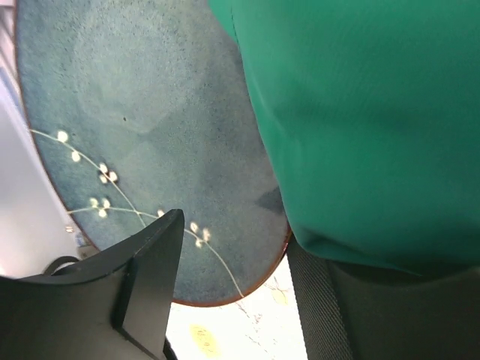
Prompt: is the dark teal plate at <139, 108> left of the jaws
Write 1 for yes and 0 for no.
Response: 1

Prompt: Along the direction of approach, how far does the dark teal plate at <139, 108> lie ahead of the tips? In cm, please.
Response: Approximately 7.0 cm.

